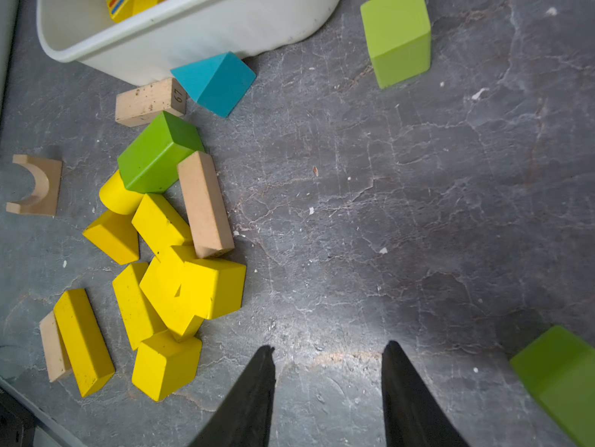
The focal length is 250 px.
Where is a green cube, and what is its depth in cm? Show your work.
Location: (397, 27)
Endpoints: (367, 46), (430, 33)
Size in the image = √((430 − 367)² + (46 − 33)²) = 64 px
Actual size ≈ 3.1 cm
Distance from the camera = focal length × actual size / size in the image = 250 × 3.1 / 64 = 12.1 cm
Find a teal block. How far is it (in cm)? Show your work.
Location: (215, 79)
Endpoints: (194, 99), (231, 52)
Size in the image = √((231 − 194)² + (99 − 52)²) = 60 px
Actual size ≈ 3.9 cm
Distance from the camera = focal length × actual size / size in the image = 250 × 3.9 / 60 = 16.2 cm
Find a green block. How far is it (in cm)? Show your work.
Location: (168, 141)
Endpoints: (127, 189), (189, 124)
Size in the image = √((189 − 127)² + (189 − 124)²) = 90 px
Actual size ≈ 6.8 cm
Distance from the camera = focal length × actual size / size in the image = 250 × 6.8 / 90 = 18.9 cm
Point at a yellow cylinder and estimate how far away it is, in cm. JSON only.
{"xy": [120, 199], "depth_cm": 20.9}
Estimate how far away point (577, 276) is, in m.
0.119
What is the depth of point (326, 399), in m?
0.161
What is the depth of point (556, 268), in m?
0.122
